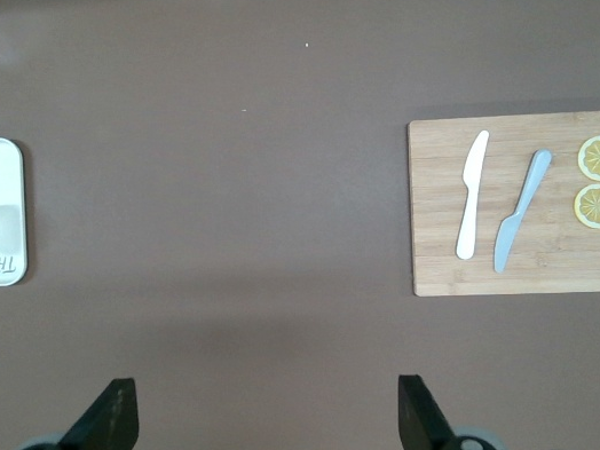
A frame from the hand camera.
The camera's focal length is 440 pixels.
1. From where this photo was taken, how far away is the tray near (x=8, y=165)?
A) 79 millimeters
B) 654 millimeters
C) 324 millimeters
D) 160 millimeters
B) 654 millimeters
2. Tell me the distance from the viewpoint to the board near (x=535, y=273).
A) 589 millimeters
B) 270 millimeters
A) 589 millimeters
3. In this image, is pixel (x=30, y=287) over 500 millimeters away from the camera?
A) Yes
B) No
A) Yes
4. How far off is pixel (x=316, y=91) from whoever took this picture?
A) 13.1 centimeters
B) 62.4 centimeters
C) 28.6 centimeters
B) 62.4 centimeters
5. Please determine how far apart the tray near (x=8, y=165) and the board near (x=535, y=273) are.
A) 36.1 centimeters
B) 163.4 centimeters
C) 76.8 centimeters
C) 76.8 centimeters
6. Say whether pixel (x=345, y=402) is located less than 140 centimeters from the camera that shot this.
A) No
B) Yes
B) Yes
